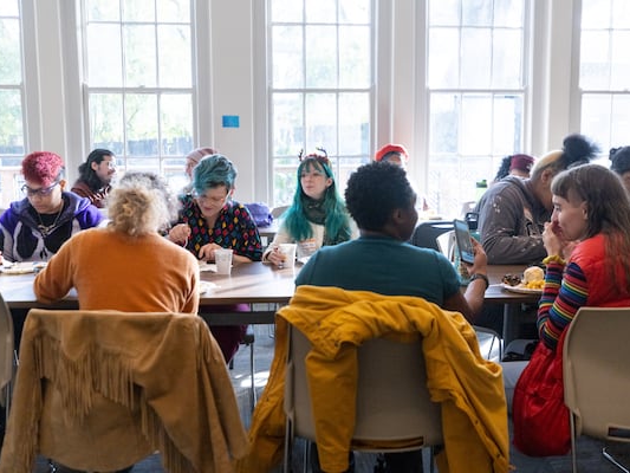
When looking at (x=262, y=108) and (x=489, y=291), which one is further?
(x=262, y=108)

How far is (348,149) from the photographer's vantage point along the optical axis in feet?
19.2

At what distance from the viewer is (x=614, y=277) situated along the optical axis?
193cm

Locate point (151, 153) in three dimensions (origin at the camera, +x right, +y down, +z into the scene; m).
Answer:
(-1.42, -0.73, 5.69)

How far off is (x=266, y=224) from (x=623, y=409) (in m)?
3.28

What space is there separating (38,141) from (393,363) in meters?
4.79

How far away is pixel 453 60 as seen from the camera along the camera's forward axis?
5825mm

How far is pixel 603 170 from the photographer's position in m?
2.10

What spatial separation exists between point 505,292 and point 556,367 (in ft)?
1.62

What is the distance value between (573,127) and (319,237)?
3605mm

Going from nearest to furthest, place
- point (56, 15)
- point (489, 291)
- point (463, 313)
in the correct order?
point (463, 313) → point (489, 291) → point (56, 15)

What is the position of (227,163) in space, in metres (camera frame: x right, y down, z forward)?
(-0.42, -0.35, 3.15)

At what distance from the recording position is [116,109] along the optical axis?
5630mm

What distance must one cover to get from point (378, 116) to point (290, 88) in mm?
830

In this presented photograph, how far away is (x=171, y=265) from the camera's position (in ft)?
6.98

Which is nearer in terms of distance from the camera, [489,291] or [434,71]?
[489,291]

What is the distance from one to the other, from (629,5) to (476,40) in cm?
144

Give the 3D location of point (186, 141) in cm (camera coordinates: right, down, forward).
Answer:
(-112, -83, 570)

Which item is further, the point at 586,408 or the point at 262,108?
the point at 262,108

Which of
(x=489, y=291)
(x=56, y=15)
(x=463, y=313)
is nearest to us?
(x=463, y=313)

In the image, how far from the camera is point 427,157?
5888mm

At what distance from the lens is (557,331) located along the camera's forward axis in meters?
2.00

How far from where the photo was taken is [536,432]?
2012 mm
